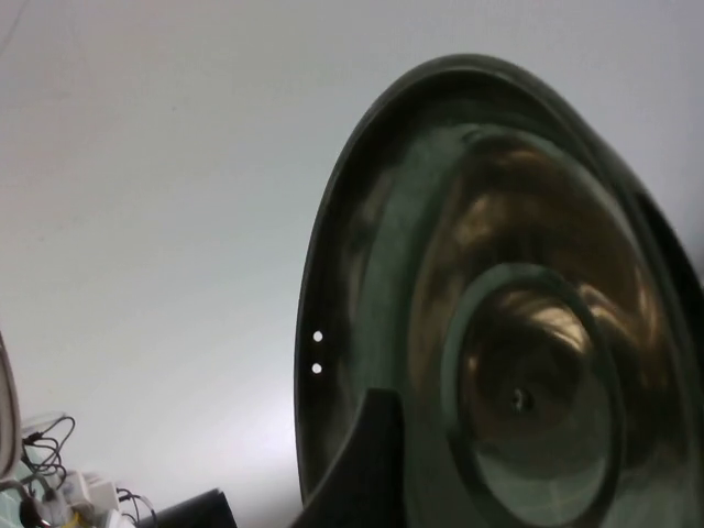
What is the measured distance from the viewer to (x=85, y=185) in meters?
0.649

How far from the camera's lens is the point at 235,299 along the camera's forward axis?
2.803ft

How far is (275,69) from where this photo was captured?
0.624m

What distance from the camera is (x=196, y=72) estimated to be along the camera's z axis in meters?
0.598

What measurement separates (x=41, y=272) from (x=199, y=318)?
0.205 metres

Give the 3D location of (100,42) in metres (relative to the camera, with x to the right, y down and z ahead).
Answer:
(-0.203, -0.189, 0.550)

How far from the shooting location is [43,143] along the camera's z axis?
602 millimetres

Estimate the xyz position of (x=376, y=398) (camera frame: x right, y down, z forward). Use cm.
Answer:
(0.5, 2.0, 10.8)

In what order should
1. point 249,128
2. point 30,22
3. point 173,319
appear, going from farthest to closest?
point 173,319
point 249,128
point 30,22

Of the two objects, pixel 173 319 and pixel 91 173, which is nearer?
pixel 91 173

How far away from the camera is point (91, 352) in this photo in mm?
836

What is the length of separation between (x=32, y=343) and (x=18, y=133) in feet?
0.987

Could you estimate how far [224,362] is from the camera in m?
0.931

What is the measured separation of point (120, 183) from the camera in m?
0.662

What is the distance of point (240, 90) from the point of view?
627 mm

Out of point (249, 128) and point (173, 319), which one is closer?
point (249, 128)

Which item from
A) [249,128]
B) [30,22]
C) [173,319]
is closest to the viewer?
[30,22]

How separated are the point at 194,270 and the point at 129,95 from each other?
0.250 meters

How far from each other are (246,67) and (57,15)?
0.161 metres

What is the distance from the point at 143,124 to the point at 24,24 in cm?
13.0

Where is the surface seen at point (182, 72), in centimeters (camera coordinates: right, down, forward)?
(-14.7, -17.9, 59.3)

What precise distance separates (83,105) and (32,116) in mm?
43
